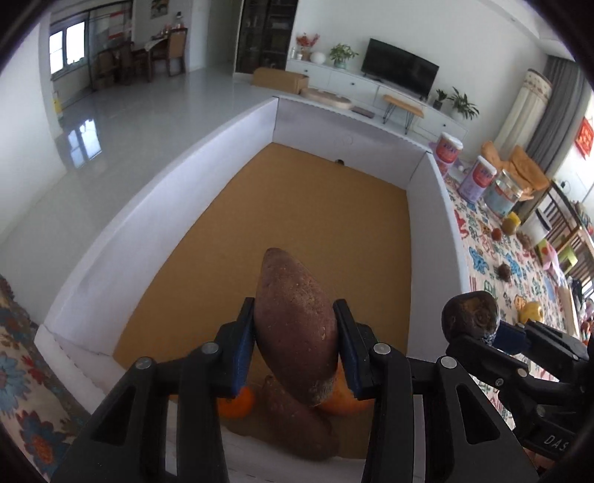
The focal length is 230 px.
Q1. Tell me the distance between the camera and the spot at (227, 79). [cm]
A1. 248.1

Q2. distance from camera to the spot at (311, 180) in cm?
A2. 35.7

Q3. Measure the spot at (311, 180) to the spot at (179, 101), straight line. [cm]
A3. 241.5

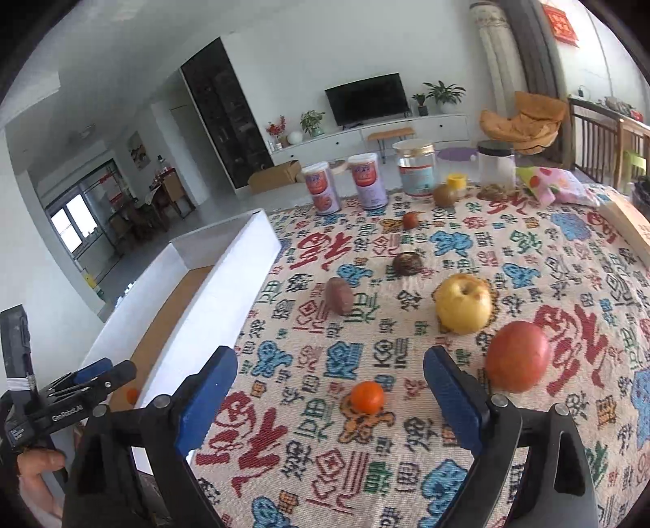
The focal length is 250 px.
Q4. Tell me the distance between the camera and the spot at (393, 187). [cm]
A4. 58.3

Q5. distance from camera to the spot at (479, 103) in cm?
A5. 182.6

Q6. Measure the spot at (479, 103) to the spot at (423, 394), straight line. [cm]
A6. 300.4

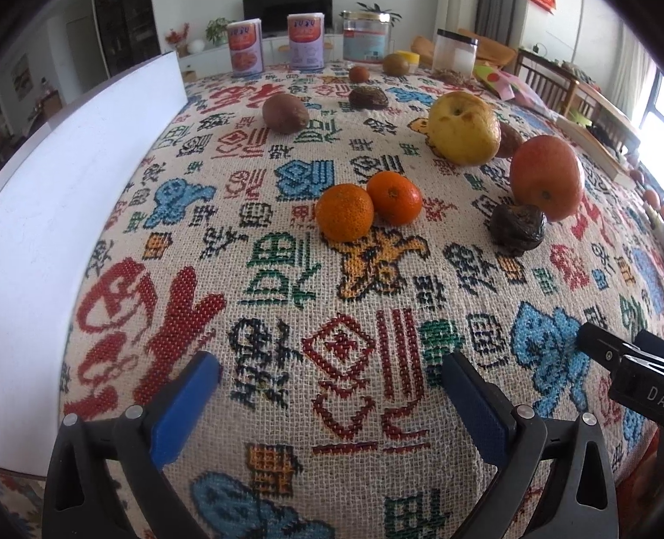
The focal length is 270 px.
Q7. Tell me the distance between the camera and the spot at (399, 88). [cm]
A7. 32.5

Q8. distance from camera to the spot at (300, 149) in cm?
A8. 20.7

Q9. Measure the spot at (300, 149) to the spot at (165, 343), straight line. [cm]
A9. 17.7

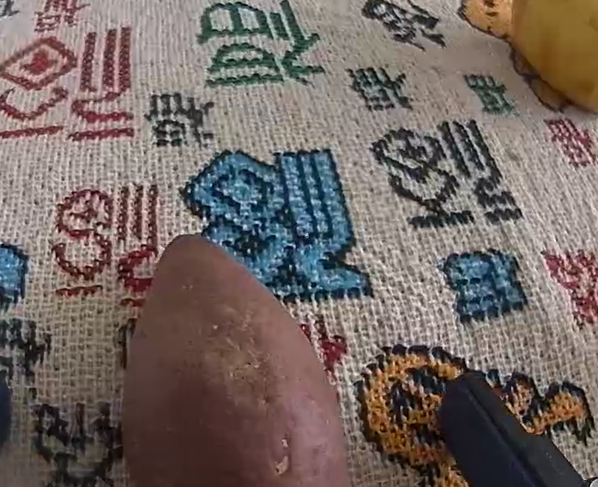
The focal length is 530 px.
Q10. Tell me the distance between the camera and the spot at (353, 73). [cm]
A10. 17.9

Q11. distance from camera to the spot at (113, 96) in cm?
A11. 16.1

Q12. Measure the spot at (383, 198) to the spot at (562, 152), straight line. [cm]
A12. 7.5

